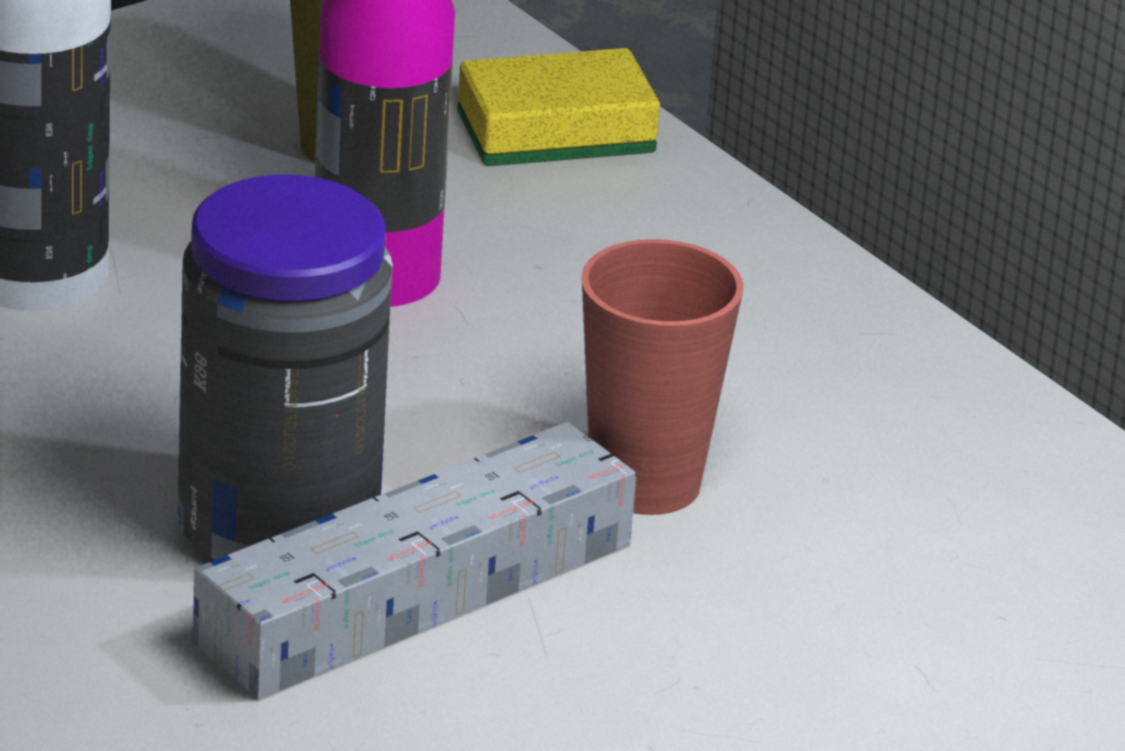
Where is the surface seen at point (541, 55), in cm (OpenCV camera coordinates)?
(-1.0, -15.6, 223.8)

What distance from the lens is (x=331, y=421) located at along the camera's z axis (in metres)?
1.866

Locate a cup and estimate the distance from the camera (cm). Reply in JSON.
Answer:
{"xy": [657, 360], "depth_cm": 191.1}

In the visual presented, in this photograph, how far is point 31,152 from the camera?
2025mm

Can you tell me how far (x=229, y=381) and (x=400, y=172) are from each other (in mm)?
227

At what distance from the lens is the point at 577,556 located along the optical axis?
192.4 cm

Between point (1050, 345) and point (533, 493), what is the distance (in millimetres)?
609

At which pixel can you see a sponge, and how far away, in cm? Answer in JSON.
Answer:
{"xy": [557, 106], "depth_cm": 219.7}

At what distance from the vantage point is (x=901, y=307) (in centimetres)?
211.8

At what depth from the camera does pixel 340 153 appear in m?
2.052

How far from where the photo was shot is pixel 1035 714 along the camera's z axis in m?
1.861

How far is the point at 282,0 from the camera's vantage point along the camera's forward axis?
2.329 metres

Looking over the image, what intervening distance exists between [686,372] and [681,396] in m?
0.013

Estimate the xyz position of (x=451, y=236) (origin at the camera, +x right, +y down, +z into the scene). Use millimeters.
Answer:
(-52, -65, 2146)

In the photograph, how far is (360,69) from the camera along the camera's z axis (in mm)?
2025

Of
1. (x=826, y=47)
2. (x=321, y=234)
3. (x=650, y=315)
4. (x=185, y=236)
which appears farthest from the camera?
(x=826, y=47)

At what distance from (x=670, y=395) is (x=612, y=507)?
5.3cm

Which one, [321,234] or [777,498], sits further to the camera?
[777,498]

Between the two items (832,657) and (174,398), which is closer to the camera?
(832,657)
